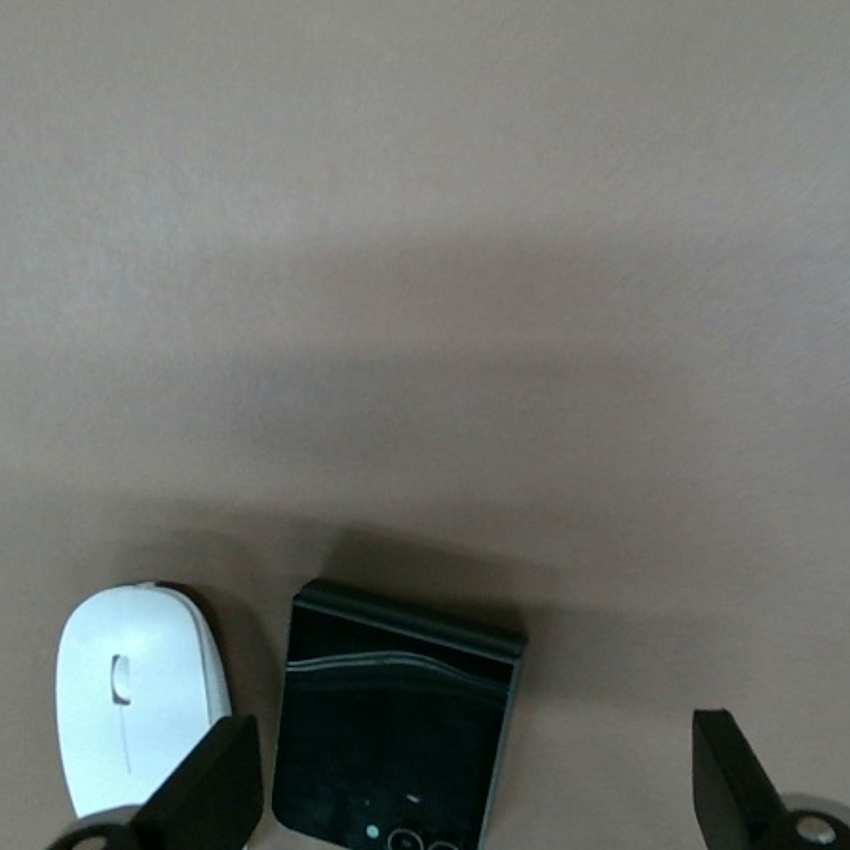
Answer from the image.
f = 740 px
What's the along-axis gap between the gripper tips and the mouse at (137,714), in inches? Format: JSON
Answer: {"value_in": 2.4}
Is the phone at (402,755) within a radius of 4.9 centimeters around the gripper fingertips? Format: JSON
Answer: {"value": false}
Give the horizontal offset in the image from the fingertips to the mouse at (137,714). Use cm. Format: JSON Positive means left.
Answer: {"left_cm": 10.9}
